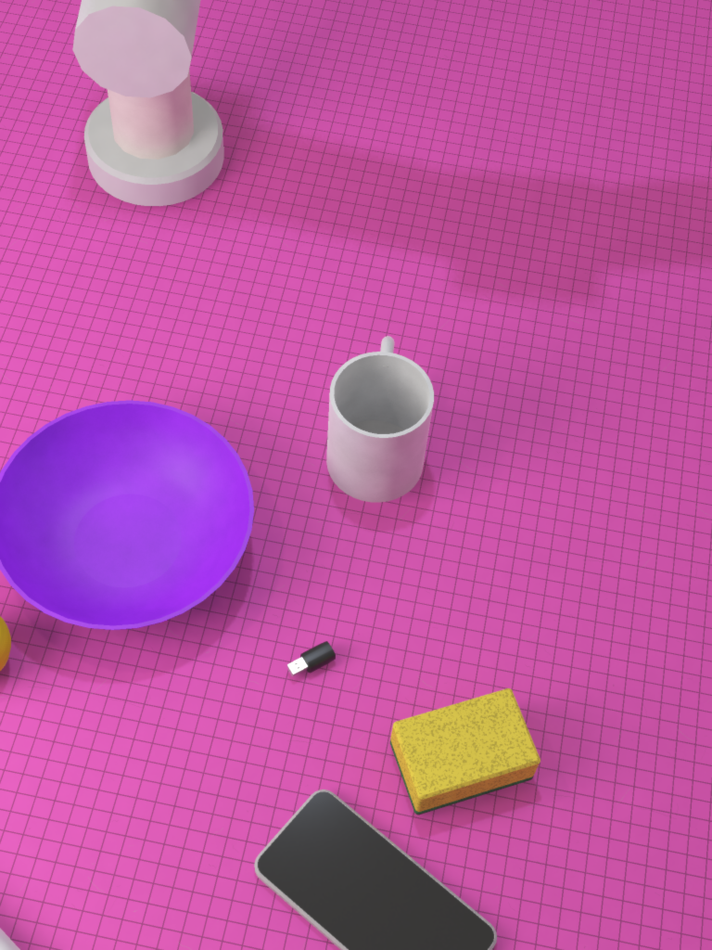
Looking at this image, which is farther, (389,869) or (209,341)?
(209,341)

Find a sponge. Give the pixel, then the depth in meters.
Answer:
[464,751], 0.936 meters

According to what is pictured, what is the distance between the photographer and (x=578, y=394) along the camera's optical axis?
1.14 meters

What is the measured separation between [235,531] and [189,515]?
0.168 ft

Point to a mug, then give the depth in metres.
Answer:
(378, 408), 1.094 metres

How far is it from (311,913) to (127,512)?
1.077ft

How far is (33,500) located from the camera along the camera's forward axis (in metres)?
1.04

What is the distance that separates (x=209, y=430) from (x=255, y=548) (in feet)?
0.31

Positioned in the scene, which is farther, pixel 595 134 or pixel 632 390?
pixel 595 134

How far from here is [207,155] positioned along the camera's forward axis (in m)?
1.21

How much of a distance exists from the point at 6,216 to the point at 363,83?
35.4cm

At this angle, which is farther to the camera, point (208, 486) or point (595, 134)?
point (595, 134)

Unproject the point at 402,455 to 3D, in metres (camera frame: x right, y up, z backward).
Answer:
(0.034, 0.015, -1.024)

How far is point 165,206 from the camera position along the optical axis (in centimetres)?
122.0

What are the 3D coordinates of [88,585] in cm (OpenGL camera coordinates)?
(-19.4, -8.1, -102.2)

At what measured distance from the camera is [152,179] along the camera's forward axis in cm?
119.0

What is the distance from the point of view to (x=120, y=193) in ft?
3.97

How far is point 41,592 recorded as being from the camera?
99.3cm

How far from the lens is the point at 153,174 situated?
1191 millimetres
